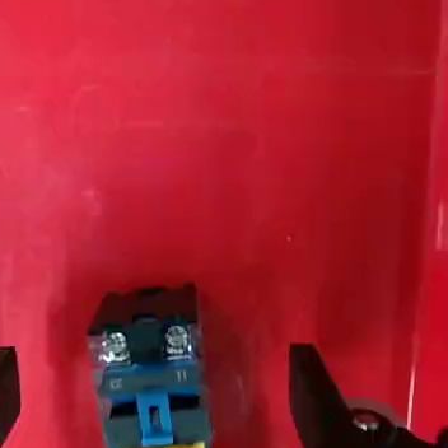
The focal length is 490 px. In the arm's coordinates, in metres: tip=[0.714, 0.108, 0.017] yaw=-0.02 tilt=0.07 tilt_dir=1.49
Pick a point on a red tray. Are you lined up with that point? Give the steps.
Red tray: at (159, 64)
Where the gripper would land: (157, 353)
Offset right in the picture ≈ 0.001 m
Offset up in the picture ≈ 0.091 m
Picture right, in the arm's axes = (cos(yaw), sin(yaw)) = (cos(-0.02), sin(-0.02)) = (1.000, -0.020)
Picture up, in the arm's axes = (-sin(yaw), cos(yaw)) = (0.020, 1.000)
Move = offset right * picture right + offset up * picture up = 0.001 * (1.000, -0.020) + 0.091 * (0.020, 1.000) = (0.003, 0.091) m
Goal = tip + move = (0.714, 0.108) + (0.003, 0.091) = (0.717, 0.199) m
Distance to move = sqrt(0.003^2 + 0.091^2) = 0.091 m
Lined up (within 0.02 m)? 0.091 >= 0.02, so no
